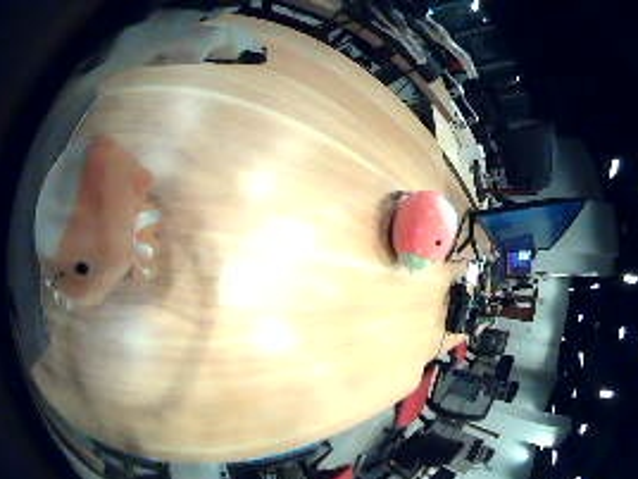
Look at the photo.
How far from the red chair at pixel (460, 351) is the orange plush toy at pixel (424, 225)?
about 83.4 in
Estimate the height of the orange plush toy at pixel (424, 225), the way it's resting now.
about 3.8 in
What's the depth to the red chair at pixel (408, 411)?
about 36.8 in
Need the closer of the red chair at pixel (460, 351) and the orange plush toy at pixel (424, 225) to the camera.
the orange plush toy
